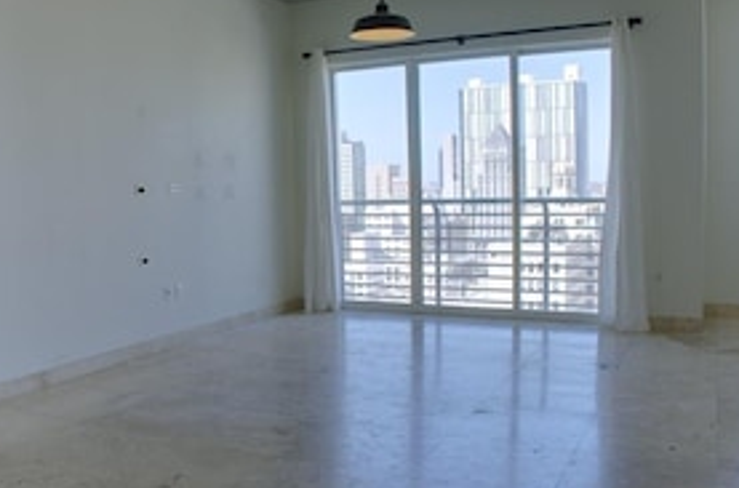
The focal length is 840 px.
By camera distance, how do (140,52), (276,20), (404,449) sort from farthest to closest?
(276,20)
(140,52)
(404,449)

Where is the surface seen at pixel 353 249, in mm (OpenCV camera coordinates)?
(-189, 59, 8323)

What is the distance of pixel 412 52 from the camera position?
7785 millimetres

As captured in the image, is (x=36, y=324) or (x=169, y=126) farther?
(x=169, y=126)

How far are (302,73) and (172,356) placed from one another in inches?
130

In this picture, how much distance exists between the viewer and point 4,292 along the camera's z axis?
4.93 metres

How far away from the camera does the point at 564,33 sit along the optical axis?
24.0 ft

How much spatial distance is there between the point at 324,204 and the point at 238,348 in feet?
6.84

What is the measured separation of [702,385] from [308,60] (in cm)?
458

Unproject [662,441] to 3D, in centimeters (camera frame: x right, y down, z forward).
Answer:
(138, 95, 425)

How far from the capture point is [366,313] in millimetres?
8087

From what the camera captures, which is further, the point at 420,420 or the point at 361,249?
the point at 361,249

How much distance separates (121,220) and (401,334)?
8.16 feet

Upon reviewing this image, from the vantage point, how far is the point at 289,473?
3.72 meters

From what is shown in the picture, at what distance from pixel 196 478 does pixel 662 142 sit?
5033 millimetres

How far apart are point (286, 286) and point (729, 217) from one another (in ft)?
13.0

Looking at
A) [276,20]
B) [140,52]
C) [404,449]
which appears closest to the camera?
[404,449]

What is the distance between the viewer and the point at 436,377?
5547 mm

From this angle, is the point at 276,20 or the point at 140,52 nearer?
the point at 140,52

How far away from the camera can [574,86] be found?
744 centimetres

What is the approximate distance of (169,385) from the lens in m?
5.32

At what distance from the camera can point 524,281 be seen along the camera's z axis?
774 cm

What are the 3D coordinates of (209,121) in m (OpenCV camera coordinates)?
(-1.37, -1.03, 7.03)
